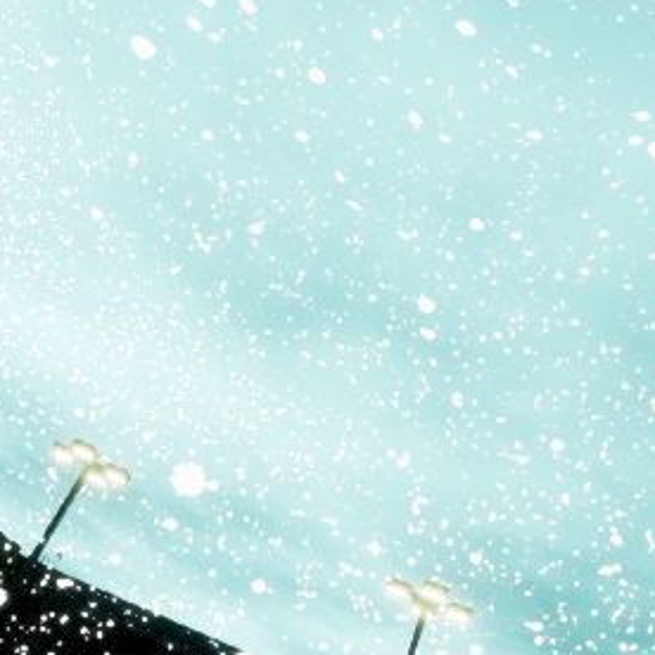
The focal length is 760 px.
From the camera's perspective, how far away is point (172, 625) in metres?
41.9

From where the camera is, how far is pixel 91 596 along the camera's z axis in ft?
140

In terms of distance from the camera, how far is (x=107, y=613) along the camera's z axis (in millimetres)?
42200

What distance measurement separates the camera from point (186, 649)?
41.3 meters
